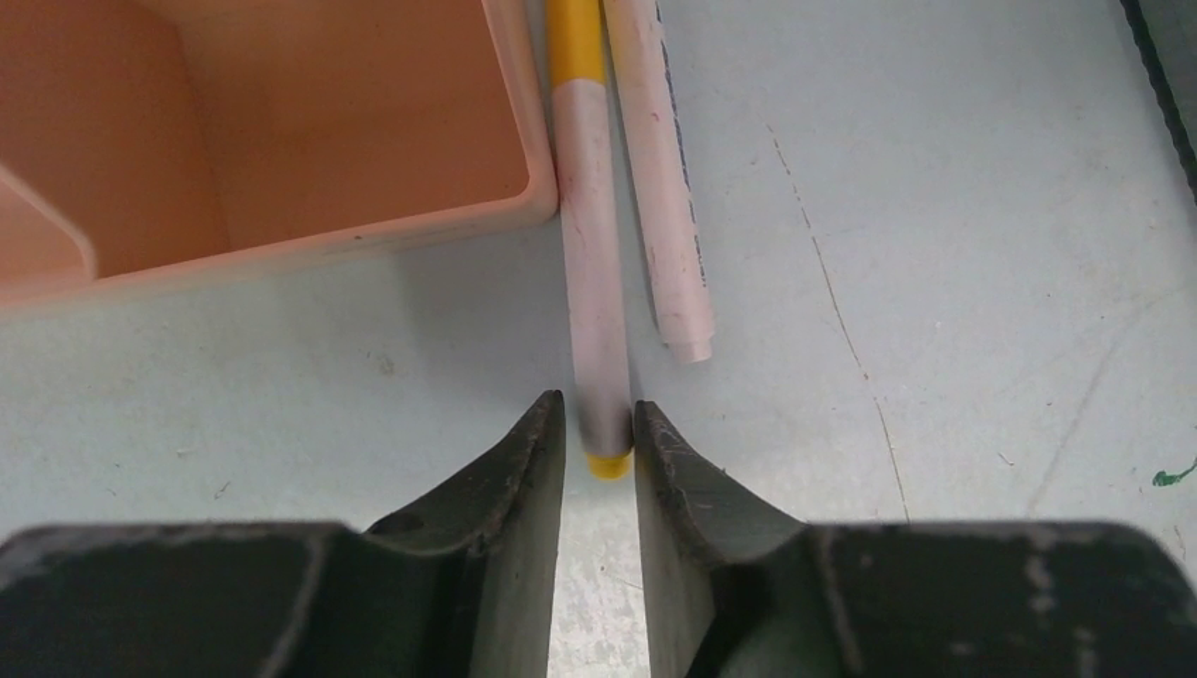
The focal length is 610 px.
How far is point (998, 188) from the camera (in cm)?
14.6
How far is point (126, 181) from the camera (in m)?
0.117
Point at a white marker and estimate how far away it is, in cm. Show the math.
Position in the image: (641, 127)
Edges: (634, 183), (687, 174)
Size in pixels = sqrt((687 - 634)**2 + (183 - 174)**2) = 54 px
True size ~ 1.2 cm
Depth = focal length * true size / size in pixels = 610 * 1.2 / 54 = 13.6 cm
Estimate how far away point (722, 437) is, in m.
0.155
